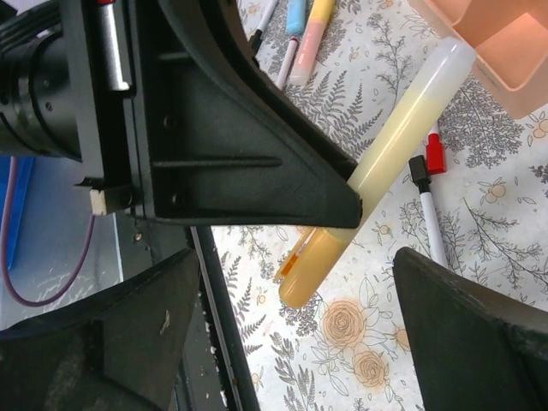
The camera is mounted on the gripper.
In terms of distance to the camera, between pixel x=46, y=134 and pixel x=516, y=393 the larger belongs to pixel x=46, y=134.
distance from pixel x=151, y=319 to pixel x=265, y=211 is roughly 6cm
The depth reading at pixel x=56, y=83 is 15cm.
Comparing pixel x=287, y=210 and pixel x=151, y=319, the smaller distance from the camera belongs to pixel x=151, y=319.
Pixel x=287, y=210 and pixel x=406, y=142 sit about 5cm from each other.
